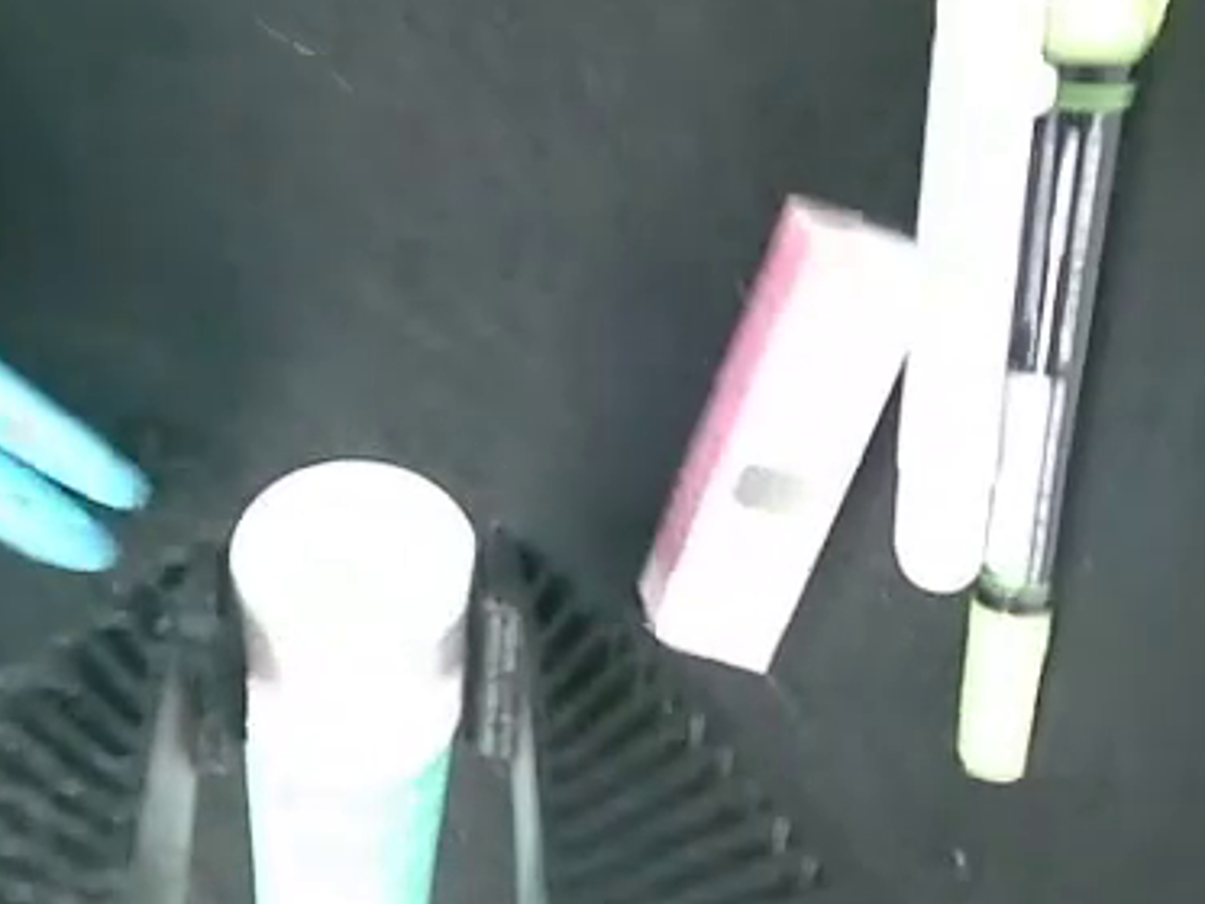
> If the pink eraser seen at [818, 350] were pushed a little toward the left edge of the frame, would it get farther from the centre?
No
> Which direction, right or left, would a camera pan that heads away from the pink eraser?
Left
